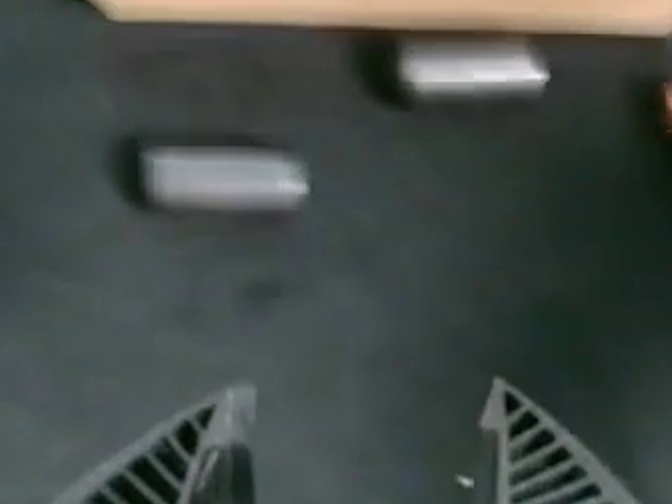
Input: Range to the spot at pixel (563,31) in mm? Leave out the unit.
Output: 260
Input: Give me the range from the camera to the spot at pixel (231,187). Use mm. Leave out the unit.
Output: 231
Input: What is the distance between the camera and the spot at pixel (317,343) in mm? Leave out the unit.
Output: 233
